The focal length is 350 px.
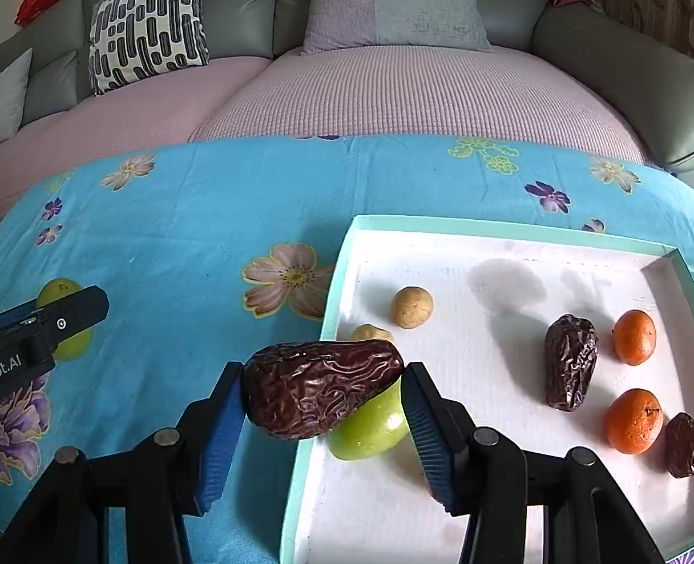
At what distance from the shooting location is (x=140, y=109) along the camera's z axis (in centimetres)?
55.0

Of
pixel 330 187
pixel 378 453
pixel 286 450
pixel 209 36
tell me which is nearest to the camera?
pixel 378 453

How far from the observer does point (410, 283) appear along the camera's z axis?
0.775 ft

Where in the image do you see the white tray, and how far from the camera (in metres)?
(566, 525), 0.052 metres

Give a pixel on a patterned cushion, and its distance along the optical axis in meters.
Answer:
(147, 25), 0.605 meters

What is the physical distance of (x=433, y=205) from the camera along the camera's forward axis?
0.287m

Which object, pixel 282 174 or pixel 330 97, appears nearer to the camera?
pixel 282 174

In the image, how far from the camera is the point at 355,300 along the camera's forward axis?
0.231 metres

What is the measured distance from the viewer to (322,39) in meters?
0.607

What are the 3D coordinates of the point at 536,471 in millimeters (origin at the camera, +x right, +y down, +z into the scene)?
(48, 47, 68)

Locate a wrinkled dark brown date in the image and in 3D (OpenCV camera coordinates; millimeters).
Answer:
[321,387], at (-8, 33, 105)

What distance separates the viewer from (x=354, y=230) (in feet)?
0.764

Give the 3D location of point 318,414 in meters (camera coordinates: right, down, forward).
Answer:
(-0.008, 0.041, 0.104)

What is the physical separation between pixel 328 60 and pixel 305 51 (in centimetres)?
11.1

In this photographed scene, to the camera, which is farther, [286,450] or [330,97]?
[330,97]

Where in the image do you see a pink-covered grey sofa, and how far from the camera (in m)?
[381, 88], 0.451 m

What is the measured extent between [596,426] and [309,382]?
18.2 cm

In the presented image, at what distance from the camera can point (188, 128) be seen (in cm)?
51.2

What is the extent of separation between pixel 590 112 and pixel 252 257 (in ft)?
1.784

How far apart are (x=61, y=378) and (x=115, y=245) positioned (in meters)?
0.148

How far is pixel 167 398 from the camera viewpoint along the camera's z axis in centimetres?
19.4
